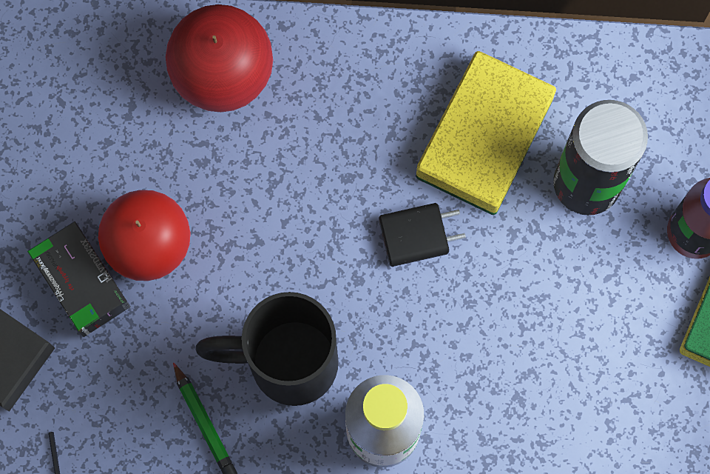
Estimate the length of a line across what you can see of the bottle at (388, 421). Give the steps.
Actual size: about 5.3 cm
Edges: (345, 421), (422, 421)
Size in pixels = 422 - 345 = 77 px
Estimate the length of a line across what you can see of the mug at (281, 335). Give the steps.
Actual size: about 7.0 cm
Edges: (255, 380), (306, 294)
Size in pixels = sqrt((306 - 255)^2 + (380 - 294)^2) = 100 px
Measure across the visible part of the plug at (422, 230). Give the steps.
Actual size: about 4.1 cm
Edges: (417, 206), (428, 258)
Size in pixels = sqrt((428 - 417)^2 + (258 - 206)^2) = 53 px
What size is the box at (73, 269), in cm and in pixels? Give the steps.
Actual size: about 7.8 cm
Edges: (51, 235), (106, 321)
Size in pixels = sqrt((106 - 51)^2 + (321 - 235)^2) = 102 px
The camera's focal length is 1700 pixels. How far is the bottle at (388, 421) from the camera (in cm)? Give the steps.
Distance from the camera = focal length * actual size / size in pixels = 1700 * 5.3 / 77 = 117.0 cm
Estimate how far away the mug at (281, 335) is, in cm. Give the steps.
Distance from the camera = focal length * actual size / size in pixels = 1700 * 7.0 / 100 = 119.0 cm
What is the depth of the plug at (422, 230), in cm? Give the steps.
Distance from the camera = focal length * actual size / size in pixels = 1700 * 4.1 / 53 = 131.5 cm
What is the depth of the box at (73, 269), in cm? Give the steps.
Distance from the camera = focal length * actual size / size in pixels = 1700 * 7.8 / 102 = 130.0 cm
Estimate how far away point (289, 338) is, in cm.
129.5
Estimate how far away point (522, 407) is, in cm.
128.6
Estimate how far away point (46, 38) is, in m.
1.355
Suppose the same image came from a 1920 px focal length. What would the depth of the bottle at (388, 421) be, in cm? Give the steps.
Distance from the camera = focal length * actual size / size in pixels = 1920 * 5.3 / 77 = 132.2 cm
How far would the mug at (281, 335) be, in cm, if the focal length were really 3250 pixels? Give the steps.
Distance from the camera = focal length * actual size / size in pixels = 3250 * 7.0 / 100 = 227.5 cm
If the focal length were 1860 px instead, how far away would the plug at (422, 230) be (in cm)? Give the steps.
Distance from the camera = focal length * actual size / size in pixels = 1860 * 4.1 / 53 = 143.9 cm
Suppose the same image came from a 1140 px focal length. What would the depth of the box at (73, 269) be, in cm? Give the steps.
Distance from the camera = focal length * actual size / size in pixels = 1140 * 7.8 / 102 = 87.2 cm
